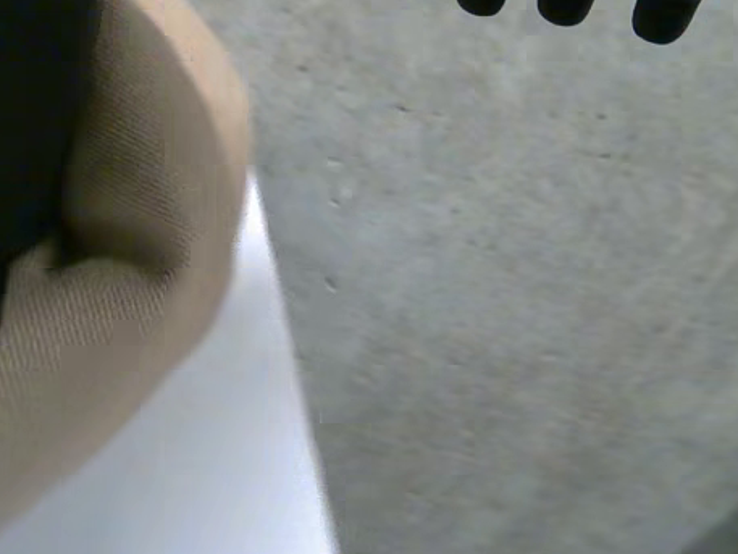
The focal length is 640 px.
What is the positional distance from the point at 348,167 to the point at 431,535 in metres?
0.506

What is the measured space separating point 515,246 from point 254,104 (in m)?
0.285

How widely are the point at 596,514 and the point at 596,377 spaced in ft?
0.813

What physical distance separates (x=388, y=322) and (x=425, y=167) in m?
0.162

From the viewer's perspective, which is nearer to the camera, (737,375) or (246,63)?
(246,63)

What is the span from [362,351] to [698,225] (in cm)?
37.3

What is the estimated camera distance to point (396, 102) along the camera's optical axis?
1.714 ft

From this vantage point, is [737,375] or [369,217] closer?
[369,217]

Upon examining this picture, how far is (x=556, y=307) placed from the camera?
2.203 feet

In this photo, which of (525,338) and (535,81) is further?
(525,338)

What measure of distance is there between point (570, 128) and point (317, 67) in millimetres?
239

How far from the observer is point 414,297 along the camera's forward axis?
62.4 cm

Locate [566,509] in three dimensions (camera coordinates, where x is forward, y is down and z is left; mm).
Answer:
(849, 303, -258)

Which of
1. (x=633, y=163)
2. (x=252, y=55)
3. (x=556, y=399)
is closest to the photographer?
(x=252, y=55)

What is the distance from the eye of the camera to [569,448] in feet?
2.588

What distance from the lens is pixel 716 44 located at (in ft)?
1.842

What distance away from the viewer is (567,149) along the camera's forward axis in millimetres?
581

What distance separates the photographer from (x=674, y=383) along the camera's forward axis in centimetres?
77.2

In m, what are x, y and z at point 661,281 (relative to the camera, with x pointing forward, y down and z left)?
(0.686, 0.005, -0.315)

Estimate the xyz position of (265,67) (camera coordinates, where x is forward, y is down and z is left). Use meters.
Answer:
(0.484, -0.163, 0.080)

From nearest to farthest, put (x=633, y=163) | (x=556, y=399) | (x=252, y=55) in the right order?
(x=252, y=55) → (x=633, y=163) → (x=556, y=399)

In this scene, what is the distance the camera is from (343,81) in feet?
1.652

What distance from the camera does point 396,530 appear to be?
792 mm
